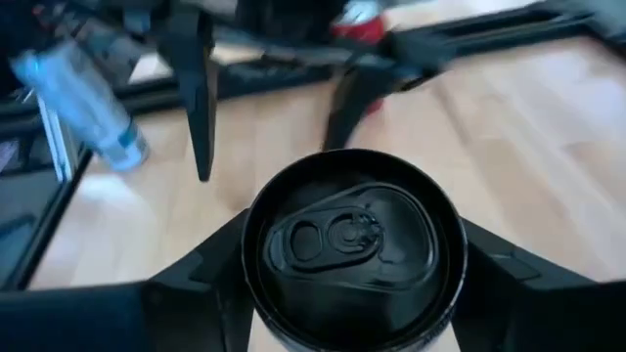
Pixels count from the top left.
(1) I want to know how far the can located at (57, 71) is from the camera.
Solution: 0.299 m
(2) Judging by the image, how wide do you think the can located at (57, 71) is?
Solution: 0.062 m
